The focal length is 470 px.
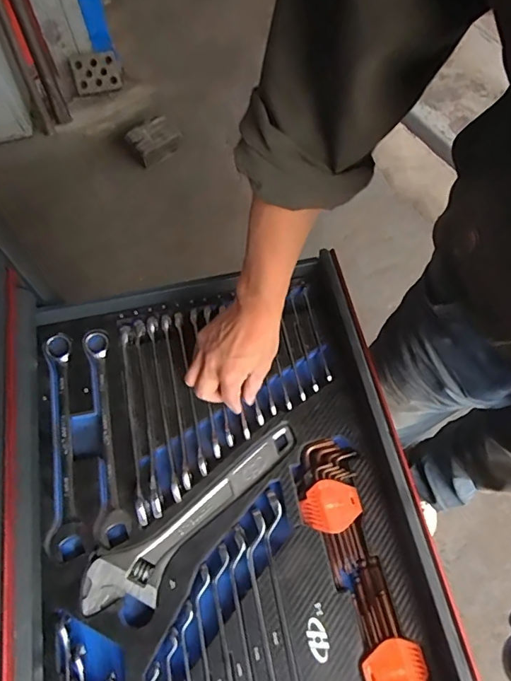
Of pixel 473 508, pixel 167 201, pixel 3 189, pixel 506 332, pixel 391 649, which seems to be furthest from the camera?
pixel 167 201

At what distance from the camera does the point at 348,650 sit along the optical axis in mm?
475

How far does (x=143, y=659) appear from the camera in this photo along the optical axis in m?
0.47

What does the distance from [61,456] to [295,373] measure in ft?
0.99

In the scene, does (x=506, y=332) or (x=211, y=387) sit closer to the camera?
(x=506, y=332)

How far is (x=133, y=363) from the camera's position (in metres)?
0.61

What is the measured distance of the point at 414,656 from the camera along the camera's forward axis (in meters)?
0.47

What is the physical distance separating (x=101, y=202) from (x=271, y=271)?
4.219 feet

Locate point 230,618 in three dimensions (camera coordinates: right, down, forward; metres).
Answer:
(-0.027, 0.291, 0.486)

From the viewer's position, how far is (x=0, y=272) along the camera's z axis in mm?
518

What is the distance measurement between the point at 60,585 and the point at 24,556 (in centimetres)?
6.2

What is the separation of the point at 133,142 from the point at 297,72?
144.9 centimetres

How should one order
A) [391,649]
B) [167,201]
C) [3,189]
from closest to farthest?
1. [391,649]
2. [3,189]
3. [167,201]

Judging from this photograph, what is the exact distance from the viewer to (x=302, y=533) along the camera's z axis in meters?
0.52

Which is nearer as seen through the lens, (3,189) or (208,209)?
(3,189)

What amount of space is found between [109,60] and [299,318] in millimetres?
1593

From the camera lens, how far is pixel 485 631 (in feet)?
3.57

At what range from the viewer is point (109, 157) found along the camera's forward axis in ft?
5.30

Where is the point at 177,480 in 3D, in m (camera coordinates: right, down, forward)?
(-0.091, 0.162, 0.540)

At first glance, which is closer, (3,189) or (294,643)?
(294,643)

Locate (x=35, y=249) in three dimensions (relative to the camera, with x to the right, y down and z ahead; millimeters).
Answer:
(-689, -285, 1488)

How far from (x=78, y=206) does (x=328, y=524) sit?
1.39 metres

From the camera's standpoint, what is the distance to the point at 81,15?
5.581ft
